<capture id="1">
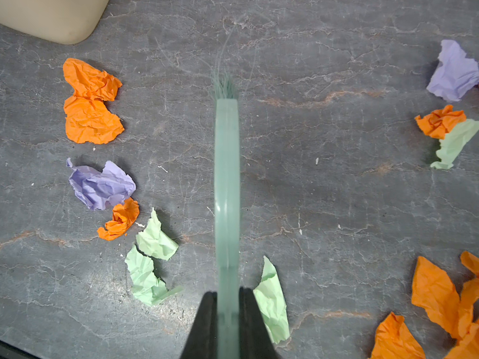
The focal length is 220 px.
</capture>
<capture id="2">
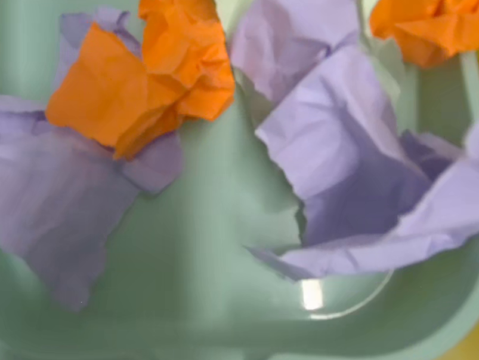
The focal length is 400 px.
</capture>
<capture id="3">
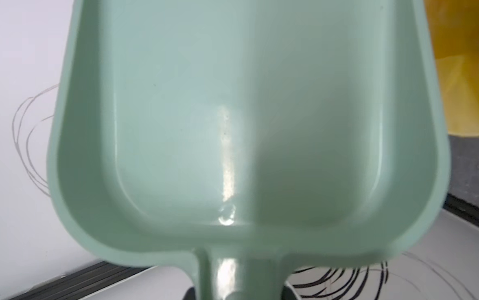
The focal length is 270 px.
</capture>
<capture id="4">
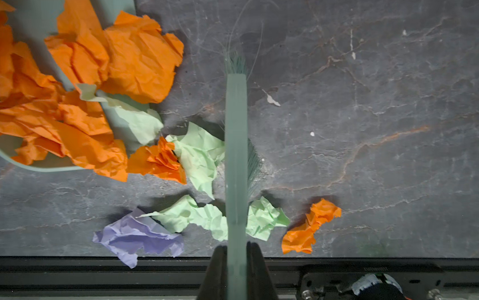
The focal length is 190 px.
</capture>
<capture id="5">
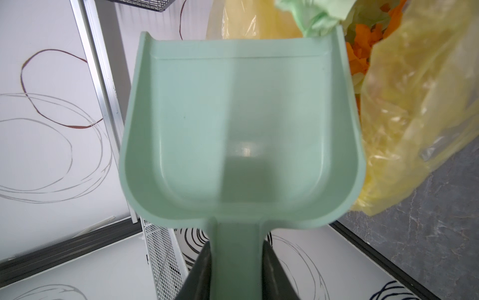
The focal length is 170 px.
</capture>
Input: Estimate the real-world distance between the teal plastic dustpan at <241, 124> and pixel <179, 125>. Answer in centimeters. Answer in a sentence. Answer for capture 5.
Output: In the real scene, the teal plastic dustpan at <241, 124> and pixel <179, 125> are separated by 4.7 centimetres, point to point.
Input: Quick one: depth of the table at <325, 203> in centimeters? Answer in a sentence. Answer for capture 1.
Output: Seen from the camera, the table at <325, 203> lies at a depth of 28.3 centimetres.
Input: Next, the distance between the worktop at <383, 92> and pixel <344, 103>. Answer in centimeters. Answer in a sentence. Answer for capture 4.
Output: The vector from the worktop at <383, 92> to pixel <344, 103> has a length of 4.0 centimetres.
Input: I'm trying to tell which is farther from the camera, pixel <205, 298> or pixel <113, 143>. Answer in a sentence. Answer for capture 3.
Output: Depth comparison of pixel <205, 298> and pixel <113, 143>: the farther is pixel <113, 143>.
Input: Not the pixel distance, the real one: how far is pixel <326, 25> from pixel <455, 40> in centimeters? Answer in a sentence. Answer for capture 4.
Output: Pixel <326, 25> and pixel <455, 40> sit about 12.6 centimetres from each other.
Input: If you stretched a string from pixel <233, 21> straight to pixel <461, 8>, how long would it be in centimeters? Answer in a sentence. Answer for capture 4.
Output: The segment joining pixel <233, 21> and pixel <461, 8> has a length of 20.7 centimetres.
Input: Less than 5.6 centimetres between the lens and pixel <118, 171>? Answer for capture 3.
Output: No.
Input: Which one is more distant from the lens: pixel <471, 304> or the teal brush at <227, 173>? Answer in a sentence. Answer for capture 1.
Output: Of pixel <471, 304> and the teal brush at <227, 173>, the one farther from the camera is pixel <471, 304>.
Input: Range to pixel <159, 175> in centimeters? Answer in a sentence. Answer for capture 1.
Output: Seen from the camera, pixel <159, 175> lies at a depth of 28.3 centimetres.
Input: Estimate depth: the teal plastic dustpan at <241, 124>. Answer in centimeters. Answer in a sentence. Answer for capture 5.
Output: The teal plastic dustpan at <241, 124> is at a depth of 12.8 centimetres.
